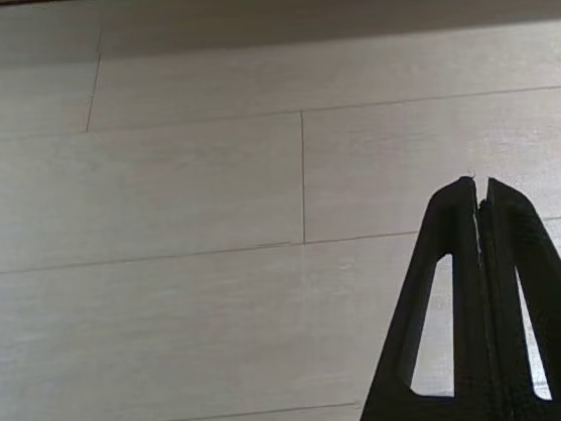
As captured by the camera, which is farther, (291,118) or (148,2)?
(148,2)

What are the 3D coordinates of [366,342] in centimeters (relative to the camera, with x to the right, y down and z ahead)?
(9.7, 14.8, 72.6)

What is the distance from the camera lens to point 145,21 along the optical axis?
1.029m

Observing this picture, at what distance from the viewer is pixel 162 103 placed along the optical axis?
37.37 inches

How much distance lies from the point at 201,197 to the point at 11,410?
314 mm

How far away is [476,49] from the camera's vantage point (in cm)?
89.0

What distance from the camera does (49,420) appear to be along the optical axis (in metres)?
0.762

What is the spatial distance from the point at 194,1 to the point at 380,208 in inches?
17.95

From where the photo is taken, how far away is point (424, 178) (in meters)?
0.803

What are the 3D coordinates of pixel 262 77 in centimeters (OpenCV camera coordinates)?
(-2.0, -18.5, 93.8)

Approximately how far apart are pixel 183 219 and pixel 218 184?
6.1 centimetres

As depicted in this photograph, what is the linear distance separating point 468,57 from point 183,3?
1.427 feet

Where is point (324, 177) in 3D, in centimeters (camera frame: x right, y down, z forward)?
(5.9, -4.2, 84.2)

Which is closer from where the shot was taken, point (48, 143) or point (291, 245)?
point (291, 245)

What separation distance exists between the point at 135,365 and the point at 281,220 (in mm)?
233

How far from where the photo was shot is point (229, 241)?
0.824 m

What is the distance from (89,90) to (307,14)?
32.3cm

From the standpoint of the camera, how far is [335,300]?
75.8 centimetres

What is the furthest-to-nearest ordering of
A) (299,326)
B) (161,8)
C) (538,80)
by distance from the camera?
(161,8) → (538,80) → (299,326)

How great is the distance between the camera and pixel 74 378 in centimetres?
78.1

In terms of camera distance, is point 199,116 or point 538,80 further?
point 199,116

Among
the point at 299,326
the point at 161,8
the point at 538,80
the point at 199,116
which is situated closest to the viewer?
the point at 299,326

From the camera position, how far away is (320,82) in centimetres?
91.6
